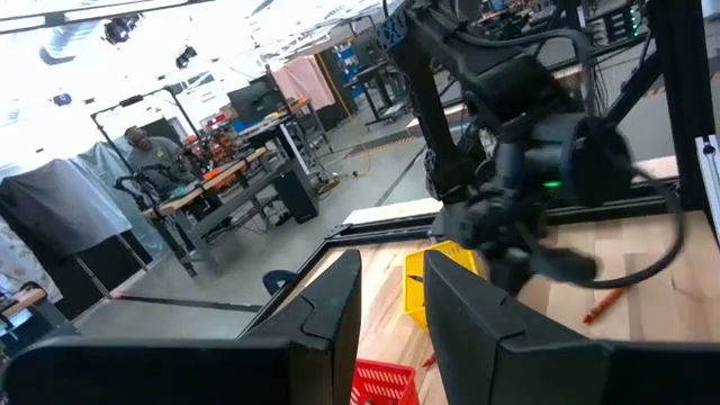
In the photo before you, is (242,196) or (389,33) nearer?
(389,33)

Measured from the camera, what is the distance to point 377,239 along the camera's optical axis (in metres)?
0.862

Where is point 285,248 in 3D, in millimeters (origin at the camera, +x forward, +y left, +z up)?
(3615, 765, -420)

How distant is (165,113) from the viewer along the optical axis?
4124mm

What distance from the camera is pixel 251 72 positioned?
495.6cm

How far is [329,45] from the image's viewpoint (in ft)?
16.971

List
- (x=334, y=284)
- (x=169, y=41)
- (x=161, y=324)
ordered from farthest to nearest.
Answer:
(x=169, y=41) → (x=161, y=324) → (x=334, y=284)

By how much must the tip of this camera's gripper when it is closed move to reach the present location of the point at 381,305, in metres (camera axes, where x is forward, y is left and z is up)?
(0.538, -0.025, -0.158)

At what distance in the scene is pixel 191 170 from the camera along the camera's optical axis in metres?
3.609

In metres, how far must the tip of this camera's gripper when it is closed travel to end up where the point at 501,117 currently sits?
0.288

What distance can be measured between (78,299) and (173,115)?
2.436 meters

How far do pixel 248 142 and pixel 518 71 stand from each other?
13.931 feet

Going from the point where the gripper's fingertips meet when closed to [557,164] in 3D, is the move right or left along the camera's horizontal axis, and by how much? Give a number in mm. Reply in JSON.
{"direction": "right", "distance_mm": 154}

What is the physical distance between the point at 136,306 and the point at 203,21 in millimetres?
3538

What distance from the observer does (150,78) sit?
4.356 m

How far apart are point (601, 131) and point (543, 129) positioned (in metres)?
0.046

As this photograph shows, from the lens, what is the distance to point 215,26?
15.317 feet

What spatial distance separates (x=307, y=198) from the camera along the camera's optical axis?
4.063 m

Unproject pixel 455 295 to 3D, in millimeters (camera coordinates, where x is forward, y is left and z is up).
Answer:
(77, -20, -19)

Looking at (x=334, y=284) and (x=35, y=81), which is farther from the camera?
(x=35, y=81)

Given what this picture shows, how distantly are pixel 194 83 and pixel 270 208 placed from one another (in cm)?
183.4

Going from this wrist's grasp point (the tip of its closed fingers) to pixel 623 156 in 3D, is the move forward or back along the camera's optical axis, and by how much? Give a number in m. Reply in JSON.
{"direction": "forward", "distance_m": 0.186}

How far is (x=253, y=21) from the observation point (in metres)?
4.840

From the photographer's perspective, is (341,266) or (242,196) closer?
(341,266)

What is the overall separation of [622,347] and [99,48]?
17.422ft

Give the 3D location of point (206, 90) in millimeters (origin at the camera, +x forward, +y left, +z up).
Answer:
(4655, 2002, 1478)

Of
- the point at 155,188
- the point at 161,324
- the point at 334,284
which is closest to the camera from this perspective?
the point at 334,284
